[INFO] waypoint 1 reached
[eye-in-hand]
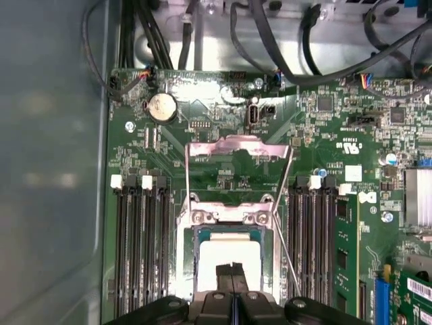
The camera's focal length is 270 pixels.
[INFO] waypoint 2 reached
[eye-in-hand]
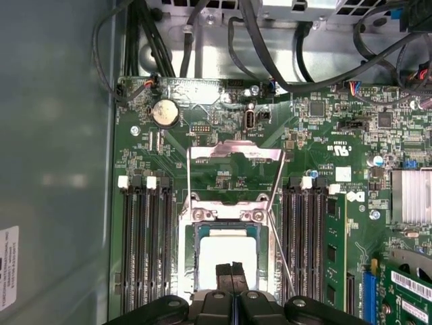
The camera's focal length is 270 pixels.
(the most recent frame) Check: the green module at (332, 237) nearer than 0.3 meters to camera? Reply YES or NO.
YES

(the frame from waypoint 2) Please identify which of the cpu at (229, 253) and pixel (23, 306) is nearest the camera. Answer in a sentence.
Between the cpu at (229, 253) and pixel (23, 306), the one more in the foreground is pixel (23, 306).

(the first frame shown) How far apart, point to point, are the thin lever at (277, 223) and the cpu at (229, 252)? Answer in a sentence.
The distance from the thin lever at (277, 223) to the cpu at (229, 252) is 0.040 meters.

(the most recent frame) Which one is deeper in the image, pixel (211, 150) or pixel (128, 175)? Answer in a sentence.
Comparing how far pixel (128, 175) and pixel (211, 150) are from the camera, the farther is pixel (128, 175).

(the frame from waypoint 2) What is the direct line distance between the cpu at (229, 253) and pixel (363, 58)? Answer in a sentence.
The Euclidean distance from the cpu at (229, 253) to pixel (363, 58) measures 0.203 meters.

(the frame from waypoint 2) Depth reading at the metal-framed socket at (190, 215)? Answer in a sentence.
In camera coordinates, the metal-framed socket at (190, 215) has a depth of 0.206 meters.

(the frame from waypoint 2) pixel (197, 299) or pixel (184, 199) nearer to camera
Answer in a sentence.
Weighing pixel (197, 299) against pixel (184, 199) for camera distance, the nearer is pixel (197, 299).

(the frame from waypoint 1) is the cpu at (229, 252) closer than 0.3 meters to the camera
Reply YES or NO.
YES

